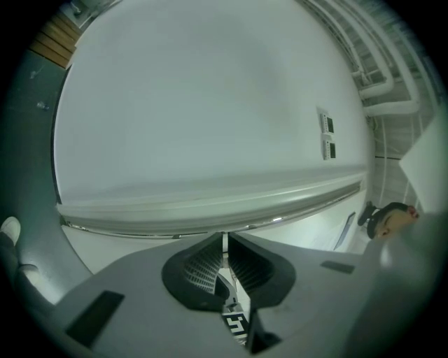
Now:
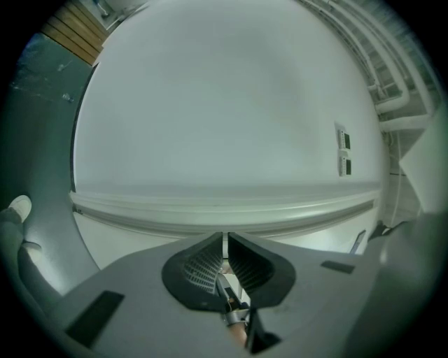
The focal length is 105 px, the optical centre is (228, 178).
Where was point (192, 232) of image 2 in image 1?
[185, 227]
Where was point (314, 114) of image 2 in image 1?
[297, 99]
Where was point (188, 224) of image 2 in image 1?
[180, 220]
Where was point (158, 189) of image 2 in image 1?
[146, 190]
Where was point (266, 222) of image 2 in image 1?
[256, 209]
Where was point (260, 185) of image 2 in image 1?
[246, 174]
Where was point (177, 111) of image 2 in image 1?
[156, 108]
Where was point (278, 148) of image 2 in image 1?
[262, 136]
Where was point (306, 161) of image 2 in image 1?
[291, 146]
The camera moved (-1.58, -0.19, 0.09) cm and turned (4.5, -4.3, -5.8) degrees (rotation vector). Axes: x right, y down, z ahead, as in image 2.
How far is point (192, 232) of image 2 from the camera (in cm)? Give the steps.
In image 1: (185, 227)
Lens distortion: too large to triangulate
Estimated depth ~ 28.3 cm
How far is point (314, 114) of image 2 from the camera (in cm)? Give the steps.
In image 1: (297, 99)
Lens distortion: too large to triangulate
Estimated depth ~ 28.5 cm
